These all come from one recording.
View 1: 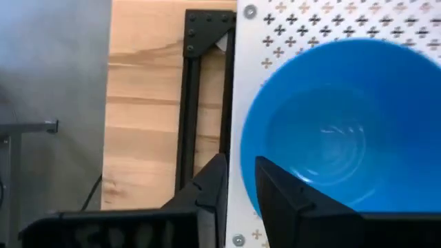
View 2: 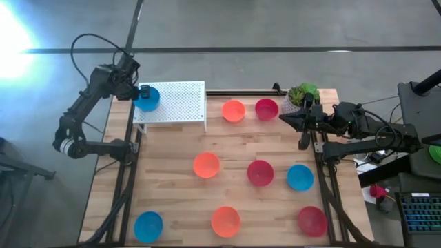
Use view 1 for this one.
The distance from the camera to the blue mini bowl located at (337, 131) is 0.159 meters.
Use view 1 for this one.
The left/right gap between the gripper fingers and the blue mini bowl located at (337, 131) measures 0.072 meters to the right.
